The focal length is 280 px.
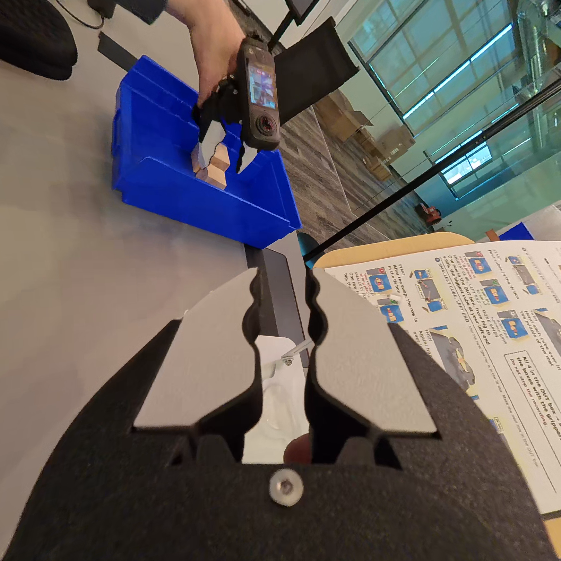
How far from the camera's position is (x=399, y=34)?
4724 millimetres

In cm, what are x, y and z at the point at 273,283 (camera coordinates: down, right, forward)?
(0.9, -1.5, 55.9)

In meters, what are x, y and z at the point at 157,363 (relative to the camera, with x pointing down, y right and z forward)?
(0.023, -0.034, 0.076)

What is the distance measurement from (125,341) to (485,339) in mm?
412

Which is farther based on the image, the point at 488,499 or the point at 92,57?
the point at 92,57

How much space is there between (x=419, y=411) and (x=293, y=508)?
0.037 metres

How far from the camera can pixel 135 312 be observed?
1.126 feet

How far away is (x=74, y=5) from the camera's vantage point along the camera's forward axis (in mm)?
609

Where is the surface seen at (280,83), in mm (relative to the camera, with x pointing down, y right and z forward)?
(-836, 0, 1248)

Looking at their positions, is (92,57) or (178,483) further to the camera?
(92,57)

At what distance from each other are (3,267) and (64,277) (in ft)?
0.155

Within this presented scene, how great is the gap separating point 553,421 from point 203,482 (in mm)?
383

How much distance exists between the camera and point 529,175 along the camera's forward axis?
424.9 centimetres

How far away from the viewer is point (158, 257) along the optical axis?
0.404 metres

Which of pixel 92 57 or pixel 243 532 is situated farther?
pixel 92 57

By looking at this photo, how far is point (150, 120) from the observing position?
505 mm

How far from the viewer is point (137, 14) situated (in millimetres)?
329

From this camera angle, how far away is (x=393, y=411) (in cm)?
6.4

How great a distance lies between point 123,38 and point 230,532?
928 millimetres

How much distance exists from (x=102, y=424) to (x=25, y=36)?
550 mm

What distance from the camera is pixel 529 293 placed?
0.344 m
